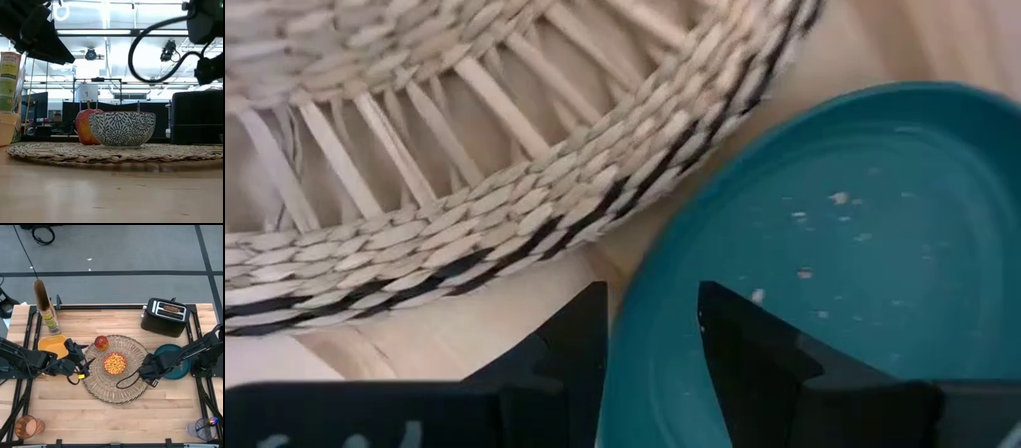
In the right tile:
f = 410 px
[INFO] the woven placemat @ (x=412, y=149) lateral offset from jaws: left: 7 cm
[INFO] depth reading for the woven placemat @ (x=412, y=149): 11 cm
[INFO] wrist cam up-down from the gripper's centerline to the woven placemat @ (x=412, y=149): up: 4 cm
